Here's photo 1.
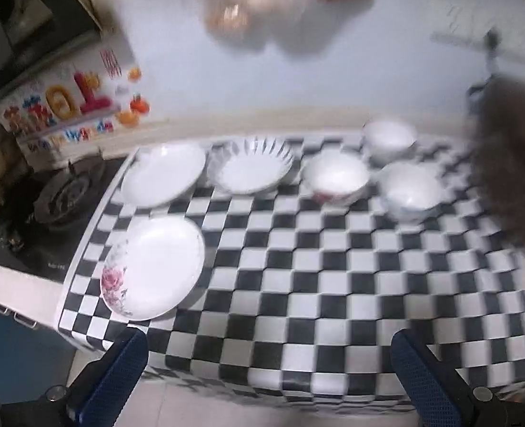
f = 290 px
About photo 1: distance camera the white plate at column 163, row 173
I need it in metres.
0.65
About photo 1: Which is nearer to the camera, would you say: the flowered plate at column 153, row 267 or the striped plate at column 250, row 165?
flowered plate
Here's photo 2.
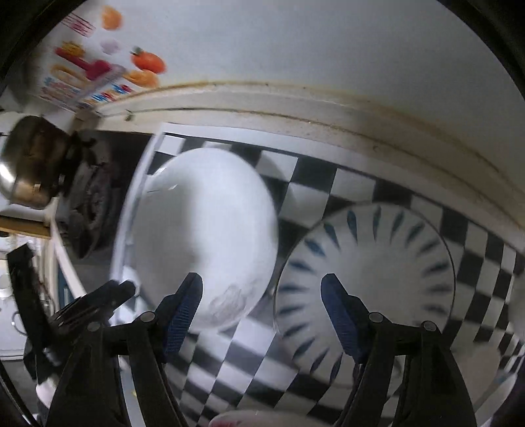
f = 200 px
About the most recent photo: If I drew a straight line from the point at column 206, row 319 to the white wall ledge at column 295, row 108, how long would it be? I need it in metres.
0.24
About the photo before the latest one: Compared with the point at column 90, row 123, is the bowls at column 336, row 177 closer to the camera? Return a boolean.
True
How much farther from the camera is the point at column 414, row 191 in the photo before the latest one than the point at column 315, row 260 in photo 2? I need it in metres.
0.25
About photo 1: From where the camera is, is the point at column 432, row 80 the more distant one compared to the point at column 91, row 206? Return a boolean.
False
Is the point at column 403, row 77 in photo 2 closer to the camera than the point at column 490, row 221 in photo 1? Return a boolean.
True
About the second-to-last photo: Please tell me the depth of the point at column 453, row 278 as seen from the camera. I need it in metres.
0.37
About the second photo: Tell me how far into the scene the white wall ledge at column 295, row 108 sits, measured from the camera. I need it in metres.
0.18
